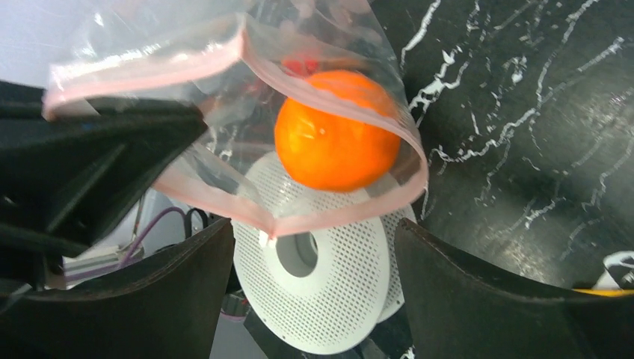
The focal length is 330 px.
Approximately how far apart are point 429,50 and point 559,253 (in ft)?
0.637

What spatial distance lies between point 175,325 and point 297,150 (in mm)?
131

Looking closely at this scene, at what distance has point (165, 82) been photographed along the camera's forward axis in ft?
0.374

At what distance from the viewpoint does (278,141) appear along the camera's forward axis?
21.3cm

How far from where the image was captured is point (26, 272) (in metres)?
0.131

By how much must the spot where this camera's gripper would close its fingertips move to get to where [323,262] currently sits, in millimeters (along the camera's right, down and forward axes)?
(7, 53, 144)

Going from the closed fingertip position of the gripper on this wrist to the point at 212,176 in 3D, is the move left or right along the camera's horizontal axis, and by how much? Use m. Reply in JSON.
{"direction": "left", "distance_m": 0.061}

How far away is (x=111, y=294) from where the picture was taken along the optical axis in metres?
0.064

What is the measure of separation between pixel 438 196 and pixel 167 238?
0.516 meters

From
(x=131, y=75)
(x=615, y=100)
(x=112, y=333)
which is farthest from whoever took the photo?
(x=615, y=100)

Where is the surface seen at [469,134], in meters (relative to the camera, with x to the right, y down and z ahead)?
(0.128, -0.041, 0.271)

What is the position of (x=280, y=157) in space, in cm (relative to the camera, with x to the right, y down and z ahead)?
(-2.5, -1.7, 21.6)

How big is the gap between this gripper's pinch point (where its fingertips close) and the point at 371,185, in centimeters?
7.3

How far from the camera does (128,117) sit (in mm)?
136

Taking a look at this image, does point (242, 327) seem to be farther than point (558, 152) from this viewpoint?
Yes

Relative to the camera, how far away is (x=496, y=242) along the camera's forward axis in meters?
0.263

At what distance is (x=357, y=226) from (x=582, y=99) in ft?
0.603

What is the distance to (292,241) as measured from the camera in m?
0.337

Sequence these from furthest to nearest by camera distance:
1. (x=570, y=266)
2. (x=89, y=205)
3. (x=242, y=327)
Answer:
(x=242, y=327) → (x=570, y=266) → (x=89, y=205)

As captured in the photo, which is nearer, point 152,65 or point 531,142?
point 152,65

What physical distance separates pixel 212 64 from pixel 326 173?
0.104 metres

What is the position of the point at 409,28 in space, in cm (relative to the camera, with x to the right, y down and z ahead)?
(8.5, -14.2, 29.7)

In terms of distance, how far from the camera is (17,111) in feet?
0.388

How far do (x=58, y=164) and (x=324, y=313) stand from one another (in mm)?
237

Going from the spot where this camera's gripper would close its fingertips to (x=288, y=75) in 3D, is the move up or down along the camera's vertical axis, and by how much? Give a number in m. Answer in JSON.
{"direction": "up", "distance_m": 0.063}

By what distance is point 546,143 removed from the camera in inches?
9.38

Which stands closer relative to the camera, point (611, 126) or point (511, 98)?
point (611, 126)
